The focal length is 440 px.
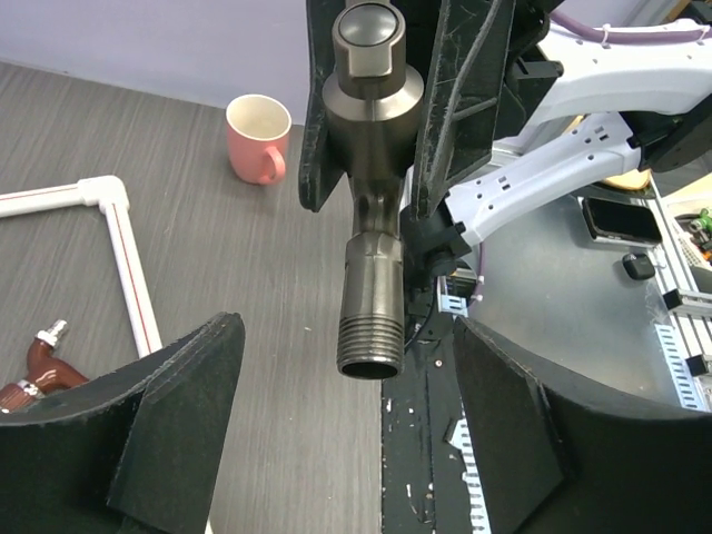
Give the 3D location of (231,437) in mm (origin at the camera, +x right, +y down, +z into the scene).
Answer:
(-134, 181, 467)

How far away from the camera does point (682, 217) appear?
0.86 m

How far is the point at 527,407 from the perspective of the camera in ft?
0.31

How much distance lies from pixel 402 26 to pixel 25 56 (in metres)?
0.81

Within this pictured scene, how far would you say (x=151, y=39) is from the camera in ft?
2.13

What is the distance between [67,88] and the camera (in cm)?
63.2

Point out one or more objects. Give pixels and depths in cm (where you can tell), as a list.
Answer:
- pink mug (258,136)
- red-brown faucet (39,373): 42.6 cm

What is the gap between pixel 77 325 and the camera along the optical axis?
0.48 meters

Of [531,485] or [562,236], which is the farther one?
[562,236]

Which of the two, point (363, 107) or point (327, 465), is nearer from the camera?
point (363, 107)

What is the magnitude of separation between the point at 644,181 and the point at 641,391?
0.43m

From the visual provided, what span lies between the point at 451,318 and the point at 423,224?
159 millimetres

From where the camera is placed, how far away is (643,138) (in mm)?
416

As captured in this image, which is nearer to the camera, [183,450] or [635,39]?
[183,450]

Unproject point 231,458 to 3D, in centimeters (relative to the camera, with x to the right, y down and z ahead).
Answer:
(-13.2, 20.0, 45.8)

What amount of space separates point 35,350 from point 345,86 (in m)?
0.47

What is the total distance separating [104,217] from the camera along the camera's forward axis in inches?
21.68

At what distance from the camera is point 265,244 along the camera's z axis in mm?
593
